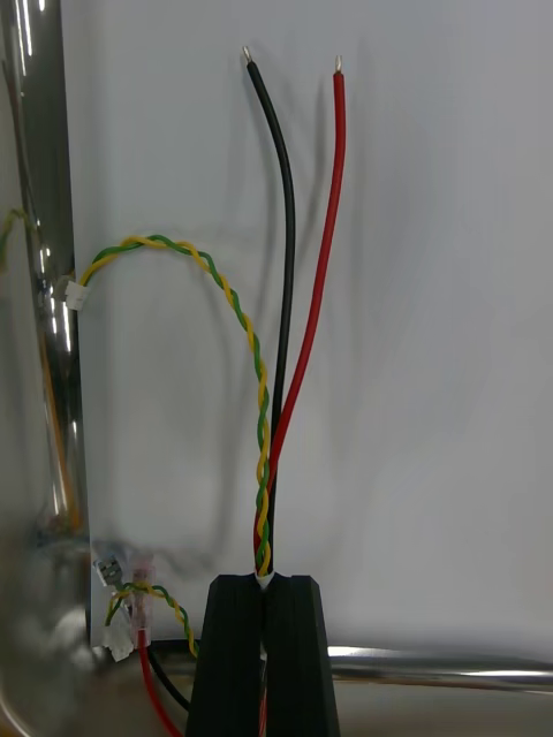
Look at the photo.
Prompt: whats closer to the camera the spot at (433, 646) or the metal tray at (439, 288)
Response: the metal tray at (439, 288)

